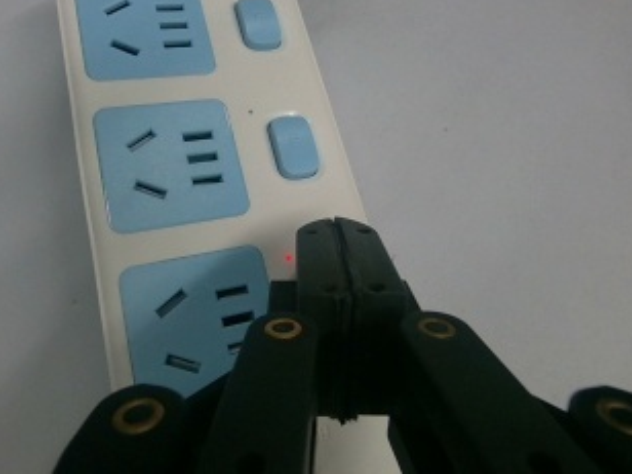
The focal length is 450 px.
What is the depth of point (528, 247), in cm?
16.7
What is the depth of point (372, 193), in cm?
15.8
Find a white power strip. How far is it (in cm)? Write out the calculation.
Position in the image: (214, 163)
Edges: (85, 194), (345, 155)
Apparent size = sqrt((345 - 85)**2 + (194 - 155)**2) = 263 px
Physical size ~ 6.8 cm
Depth = focal length * physical size / apparent size = 450 * 6.8 / 263 = 11.6 cm
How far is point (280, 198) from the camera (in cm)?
11.6
